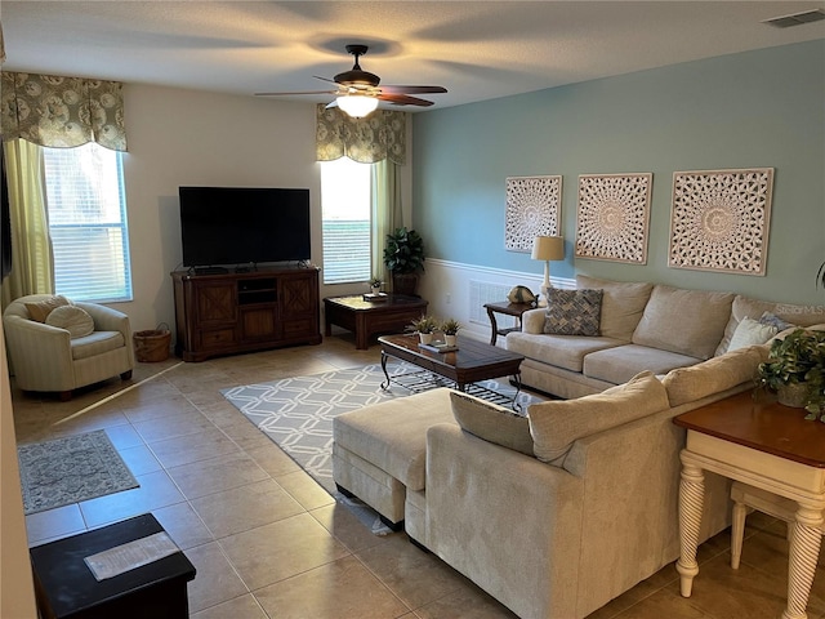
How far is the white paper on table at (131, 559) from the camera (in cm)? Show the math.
Opposite edges: (90, 570), (173, 541)
True size ≈ 27.5 cm
Size in the image = √((173 - 90)² + (570 - 541)²) = 88 px
Focal length ≈ 610 px
Depth = focal length × true size / size in the image = 610 × 27.5 / 88 = 190.6 cm
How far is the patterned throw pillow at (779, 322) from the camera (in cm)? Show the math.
Opposite edges: (763, 312), (793, 328)
True size ≈ 21.7 cm
Size in the image = √((793 - 763)² + (328 - 312)²) = 34 px
Depth = focal length × true size / size in the image = 610 × 21.7 / 34 = 389.3 cm
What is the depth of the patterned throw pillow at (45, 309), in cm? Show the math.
Opposite edges: (27, 314), (70, 303)
True size ≈ 37.7 cm
Size in the image = √((70 - 27)² + (314 - 303)²) = 44 px
Depth = focal length × true size / size in the image = 610 × 37.7 / 44 = 522.7 cm
